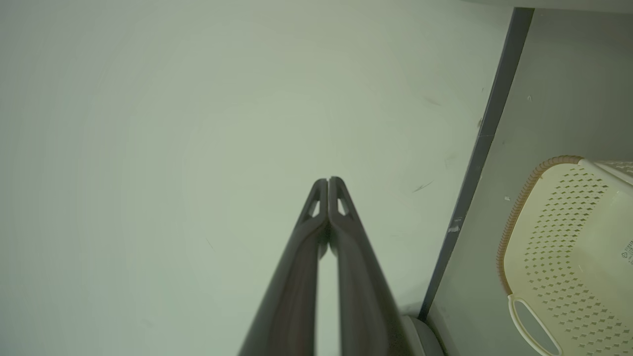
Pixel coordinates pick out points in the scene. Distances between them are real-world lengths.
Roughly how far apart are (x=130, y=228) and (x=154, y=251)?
0.08 meters

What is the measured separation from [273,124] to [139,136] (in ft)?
0.95

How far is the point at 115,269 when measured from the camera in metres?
0.62

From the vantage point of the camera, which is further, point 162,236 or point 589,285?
point 162,236

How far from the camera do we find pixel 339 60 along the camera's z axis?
20.57 inches

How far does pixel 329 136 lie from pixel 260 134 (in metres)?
0.16

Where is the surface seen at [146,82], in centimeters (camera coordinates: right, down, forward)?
(-34.4, -22.8, 48.6)

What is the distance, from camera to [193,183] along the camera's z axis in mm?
574

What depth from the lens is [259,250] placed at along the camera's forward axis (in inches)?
26.14

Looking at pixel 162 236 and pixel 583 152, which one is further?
pixel 162 236

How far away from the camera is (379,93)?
557 millimetres

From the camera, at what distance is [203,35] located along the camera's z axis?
473 millimetres

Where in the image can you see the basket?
[514,218]

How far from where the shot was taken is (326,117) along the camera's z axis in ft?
1.85

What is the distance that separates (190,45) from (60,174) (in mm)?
408

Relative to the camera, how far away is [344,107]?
1.833 feet

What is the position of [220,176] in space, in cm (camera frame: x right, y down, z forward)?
(-22.8, -4.6, 57.7)
